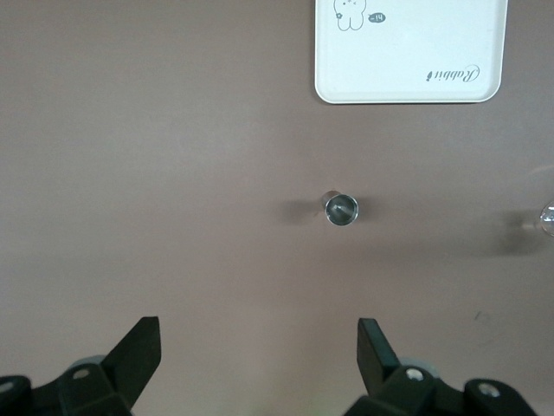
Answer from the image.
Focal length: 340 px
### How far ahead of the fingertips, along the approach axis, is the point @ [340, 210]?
~34.1 cm

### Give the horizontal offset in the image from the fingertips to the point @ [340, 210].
10.0 cm right

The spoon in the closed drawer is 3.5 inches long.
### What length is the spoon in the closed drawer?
3.5 inches

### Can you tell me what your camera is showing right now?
I see a small round metallic object on a plain greyish-beige surface, with part of a white tray at the top, a shiny clear object at the right edge and my two black gripper fingers at the bottom.

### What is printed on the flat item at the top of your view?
A cartoon rabbit and some lettering

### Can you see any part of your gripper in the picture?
Yes, it's visible

